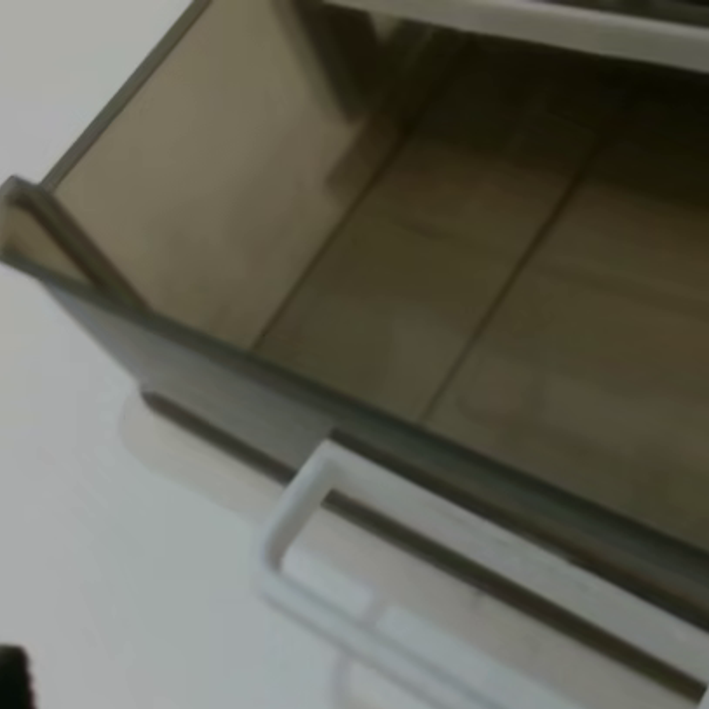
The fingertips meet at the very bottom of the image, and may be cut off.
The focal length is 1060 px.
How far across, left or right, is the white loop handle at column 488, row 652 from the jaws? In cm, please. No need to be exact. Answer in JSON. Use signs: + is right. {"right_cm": 3}
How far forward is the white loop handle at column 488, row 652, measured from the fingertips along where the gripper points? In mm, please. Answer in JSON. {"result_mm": 149}
